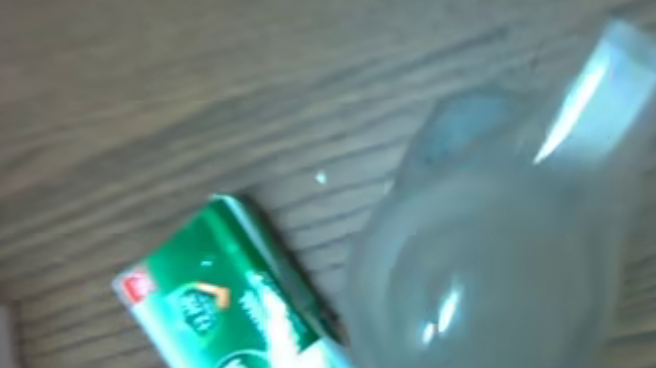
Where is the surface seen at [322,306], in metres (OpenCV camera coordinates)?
(-0.001, 0.048, 0.253)

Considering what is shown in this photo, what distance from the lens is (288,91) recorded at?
261 mm

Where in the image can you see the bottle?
(498, 284)

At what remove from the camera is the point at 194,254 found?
0.778 ft

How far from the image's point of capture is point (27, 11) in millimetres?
291

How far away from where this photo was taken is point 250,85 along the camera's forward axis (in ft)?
0.870

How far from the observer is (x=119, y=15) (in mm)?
281

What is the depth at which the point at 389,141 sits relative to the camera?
0.250 metres

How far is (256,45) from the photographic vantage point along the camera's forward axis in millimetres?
266

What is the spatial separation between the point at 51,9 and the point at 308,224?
142 mm

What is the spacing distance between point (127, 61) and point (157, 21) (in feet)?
0.067

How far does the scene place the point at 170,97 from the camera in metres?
0.273

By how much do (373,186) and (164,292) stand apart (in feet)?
0.279

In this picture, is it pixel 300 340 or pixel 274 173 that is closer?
pixel 300 340

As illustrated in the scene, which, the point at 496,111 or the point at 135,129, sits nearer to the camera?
the point at 496,111

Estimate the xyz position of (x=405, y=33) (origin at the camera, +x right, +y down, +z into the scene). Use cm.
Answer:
(3.0, -5.8, 25.1)

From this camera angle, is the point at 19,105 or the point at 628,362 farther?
the point at 19,105

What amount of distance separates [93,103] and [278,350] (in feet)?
0.429
